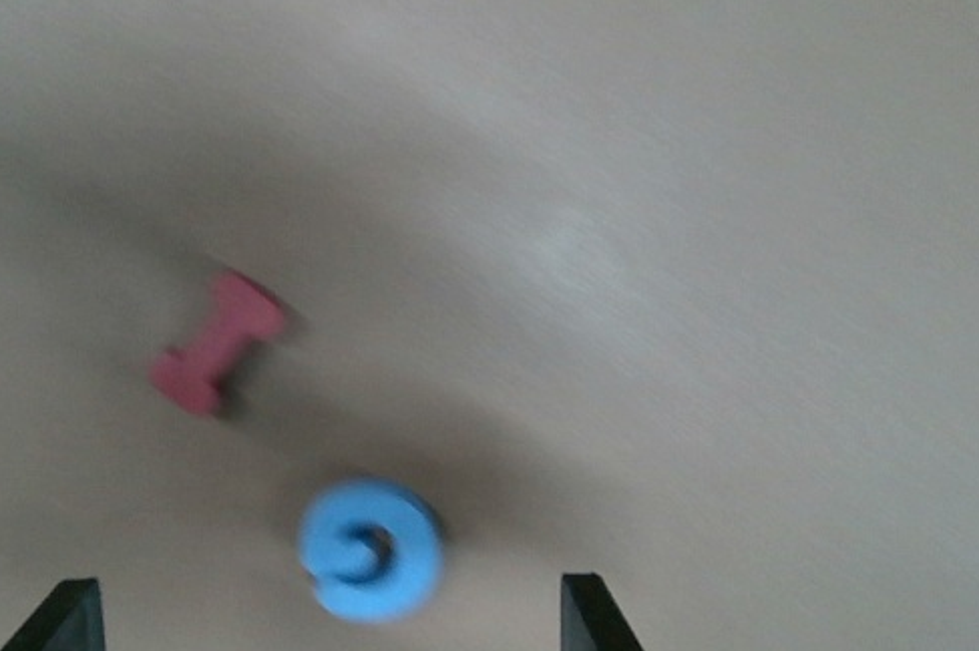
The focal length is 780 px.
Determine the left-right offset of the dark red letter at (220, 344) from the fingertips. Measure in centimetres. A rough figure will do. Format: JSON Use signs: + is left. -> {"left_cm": 3}
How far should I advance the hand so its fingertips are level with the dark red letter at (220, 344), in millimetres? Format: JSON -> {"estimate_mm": 19}
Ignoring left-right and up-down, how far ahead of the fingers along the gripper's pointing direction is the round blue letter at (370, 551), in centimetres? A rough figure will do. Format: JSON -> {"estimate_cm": 2}
